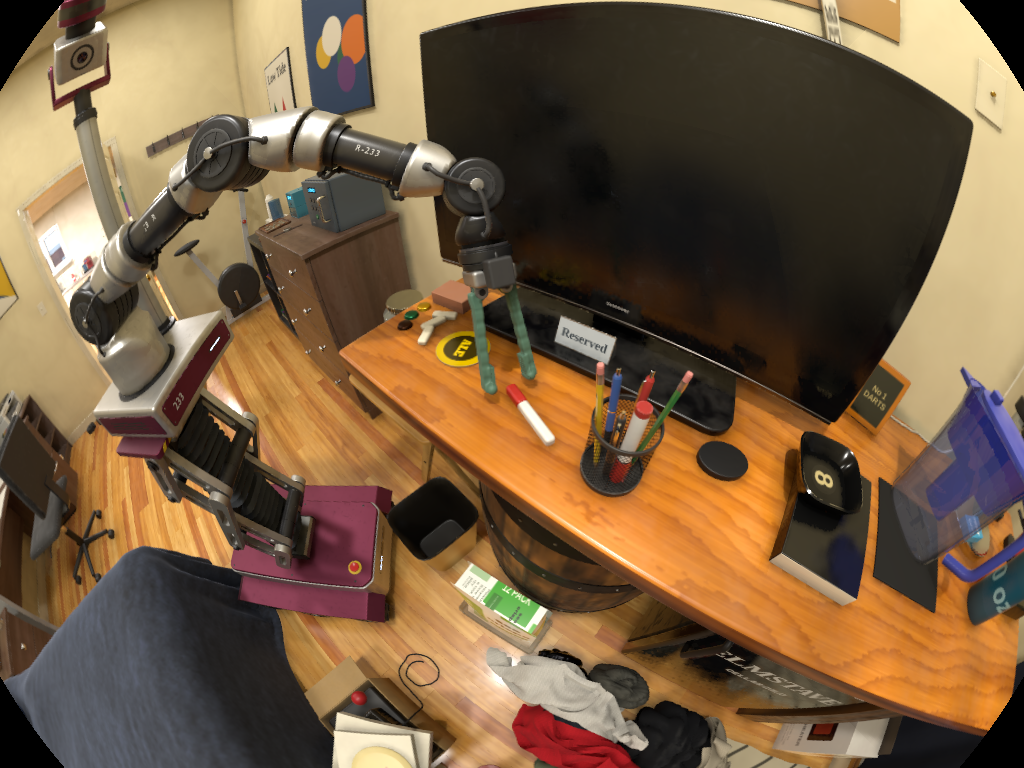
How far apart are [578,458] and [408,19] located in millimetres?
1362

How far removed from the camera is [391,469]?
154.4 cm

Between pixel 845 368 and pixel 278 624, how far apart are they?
1833 mm

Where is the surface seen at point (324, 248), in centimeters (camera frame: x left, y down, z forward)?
(68.9, -49.8, 111.6)

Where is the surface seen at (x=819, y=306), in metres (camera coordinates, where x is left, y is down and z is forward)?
(-0.403, -0.102, 0.336)

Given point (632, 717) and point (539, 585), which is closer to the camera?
point (539, 585)

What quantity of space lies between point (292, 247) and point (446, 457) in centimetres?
100.8

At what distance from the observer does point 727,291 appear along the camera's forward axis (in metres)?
0.419

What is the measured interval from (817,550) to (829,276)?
34.2cm

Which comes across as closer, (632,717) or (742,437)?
(742,437)

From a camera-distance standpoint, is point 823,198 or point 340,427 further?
point 340,427

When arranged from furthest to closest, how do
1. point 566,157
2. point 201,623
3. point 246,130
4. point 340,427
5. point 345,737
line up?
point 340,427 → point 201,623 → point 345,737 → point 566,157 → point 246,130

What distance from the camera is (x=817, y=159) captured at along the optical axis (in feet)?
0.779

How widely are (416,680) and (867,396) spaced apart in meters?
1.502

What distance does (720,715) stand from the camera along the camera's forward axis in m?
0.719

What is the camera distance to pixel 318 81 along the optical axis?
1.076m

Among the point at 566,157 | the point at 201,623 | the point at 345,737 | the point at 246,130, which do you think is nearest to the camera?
the point at 246,130

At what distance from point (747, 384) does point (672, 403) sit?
0.327 m

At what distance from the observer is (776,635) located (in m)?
0.253

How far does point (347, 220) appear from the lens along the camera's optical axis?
3.836 ft

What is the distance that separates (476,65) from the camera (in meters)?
0.405

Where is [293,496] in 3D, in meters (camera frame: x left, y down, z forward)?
(0.664, 0.342, 0.902)

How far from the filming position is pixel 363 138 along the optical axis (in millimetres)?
318
